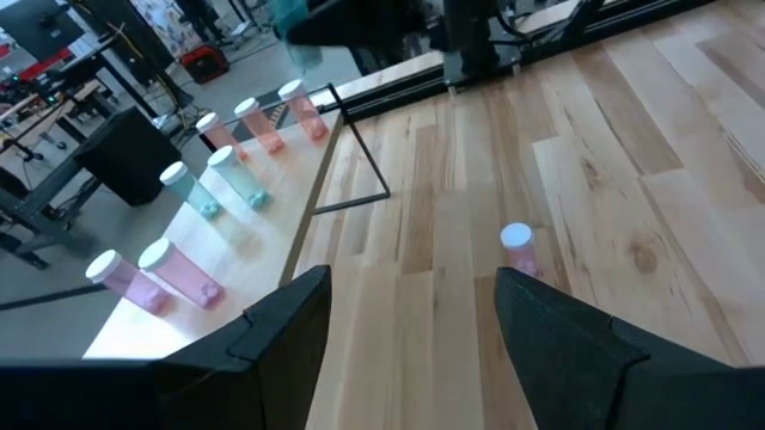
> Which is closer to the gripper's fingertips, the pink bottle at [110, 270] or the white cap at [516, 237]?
white cap
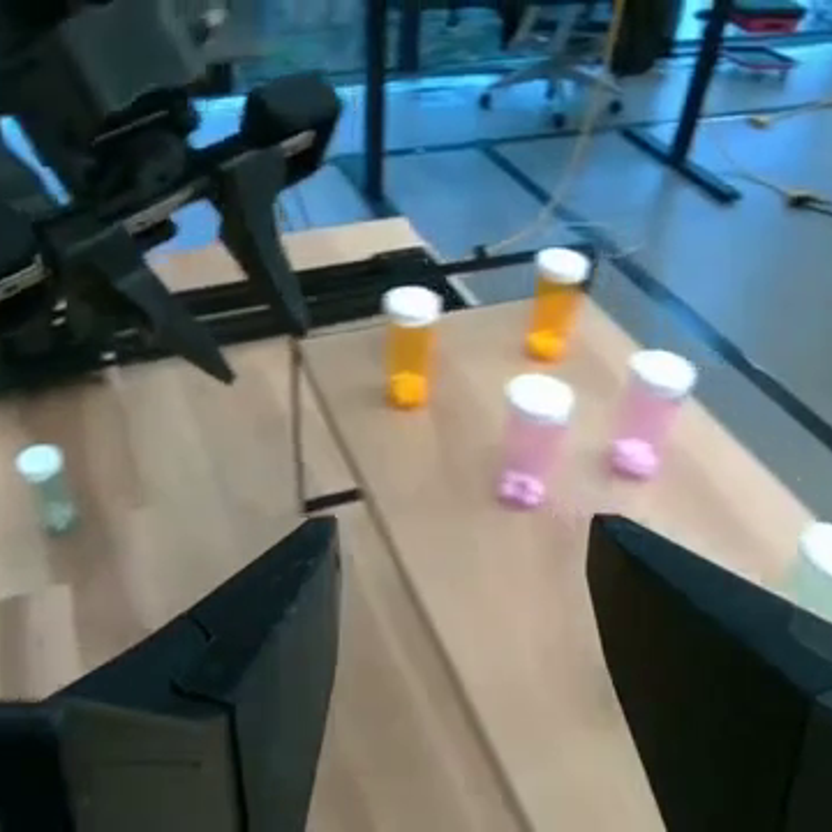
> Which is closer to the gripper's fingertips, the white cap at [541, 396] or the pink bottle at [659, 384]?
white cap
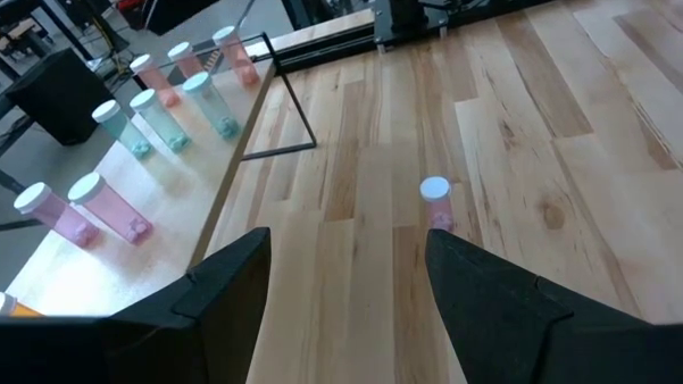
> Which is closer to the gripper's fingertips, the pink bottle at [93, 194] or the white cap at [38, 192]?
pink bottle
